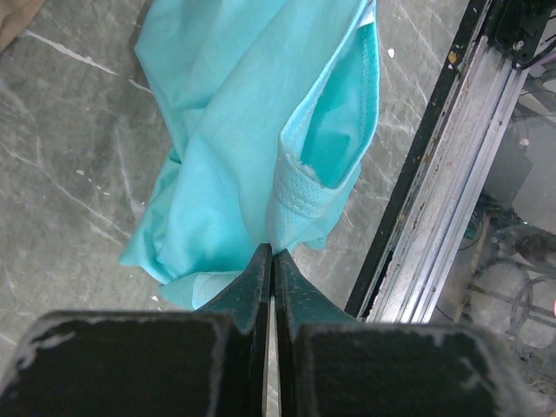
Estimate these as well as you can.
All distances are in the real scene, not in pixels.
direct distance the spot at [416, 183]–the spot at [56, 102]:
16.2 inches
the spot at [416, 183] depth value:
17.2 inches
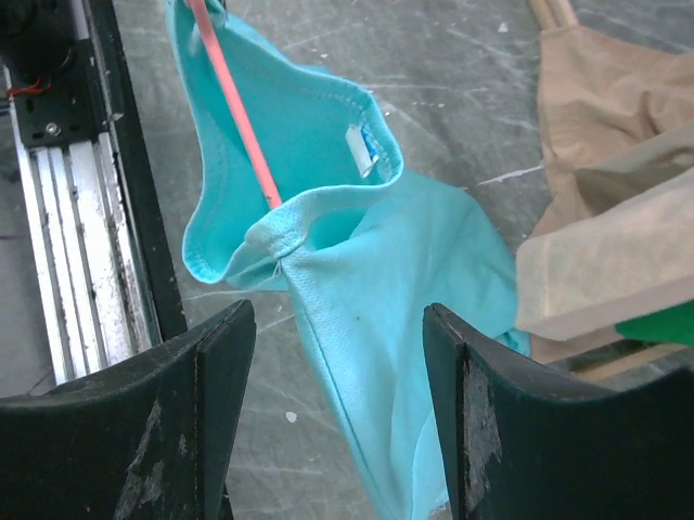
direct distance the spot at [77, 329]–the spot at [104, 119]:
8.6 inches
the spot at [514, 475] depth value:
2.8 inches
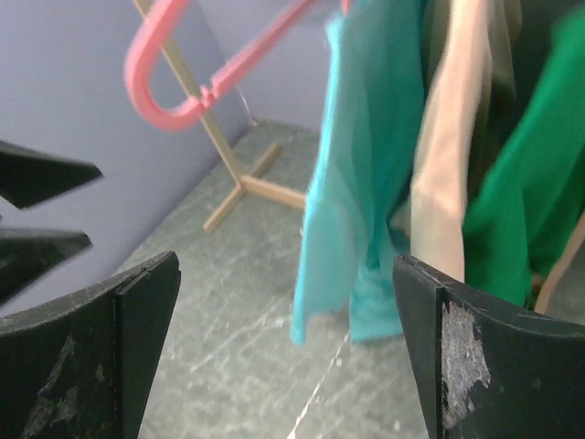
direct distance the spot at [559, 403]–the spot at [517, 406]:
0.5 inches
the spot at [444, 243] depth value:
9.0 inches
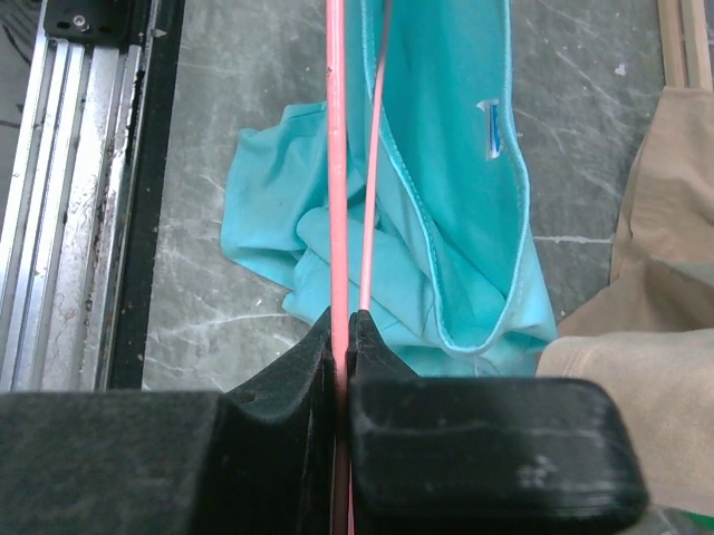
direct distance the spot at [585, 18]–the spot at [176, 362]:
20.3 inches
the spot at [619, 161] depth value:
16.8 inches
